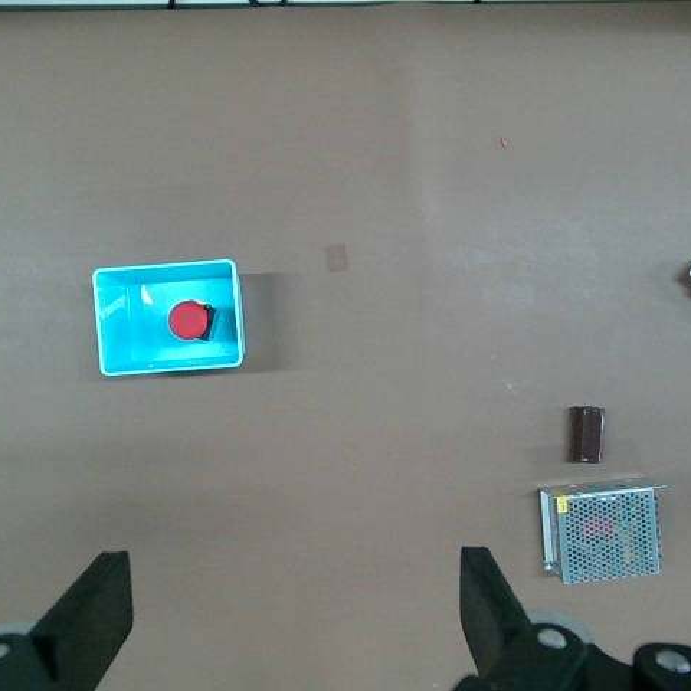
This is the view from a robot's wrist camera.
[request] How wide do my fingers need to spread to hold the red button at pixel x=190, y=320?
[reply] 4.0cm
